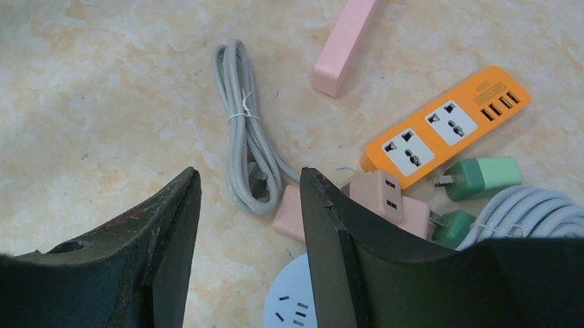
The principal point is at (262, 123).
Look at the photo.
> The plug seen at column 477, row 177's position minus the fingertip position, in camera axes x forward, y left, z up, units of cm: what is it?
14.7, -17.5, -2.3
